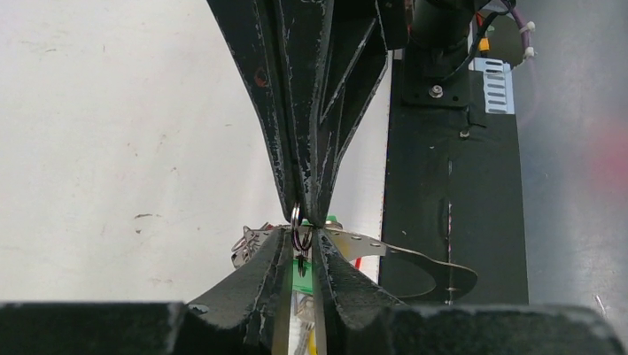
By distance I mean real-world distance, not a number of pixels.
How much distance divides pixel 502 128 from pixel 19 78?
554 millimetres

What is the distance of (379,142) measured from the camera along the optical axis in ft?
1.31

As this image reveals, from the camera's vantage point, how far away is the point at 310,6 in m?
0.11

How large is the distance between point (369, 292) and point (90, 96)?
0.46 meters

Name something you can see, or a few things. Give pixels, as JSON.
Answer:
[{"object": "green-tagged key", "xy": [303, 269]}]

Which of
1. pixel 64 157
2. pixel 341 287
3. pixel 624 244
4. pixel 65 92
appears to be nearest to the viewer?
pixel 341 287

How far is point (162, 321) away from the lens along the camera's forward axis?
0.107 feet

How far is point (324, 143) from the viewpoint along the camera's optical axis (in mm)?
144

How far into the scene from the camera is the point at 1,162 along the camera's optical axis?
414 millimetres

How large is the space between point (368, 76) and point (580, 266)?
0.30m

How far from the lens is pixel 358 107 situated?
0.16 meters

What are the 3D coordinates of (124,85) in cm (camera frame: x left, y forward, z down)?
(21.9, 44.1, -10.6)

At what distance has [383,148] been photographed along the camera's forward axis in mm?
396

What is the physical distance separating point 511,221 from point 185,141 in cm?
33.5

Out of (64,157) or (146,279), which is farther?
(64,157)

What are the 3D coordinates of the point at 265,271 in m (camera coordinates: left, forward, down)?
(0.012, 0.097, 0.024)

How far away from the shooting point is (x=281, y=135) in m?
0.13
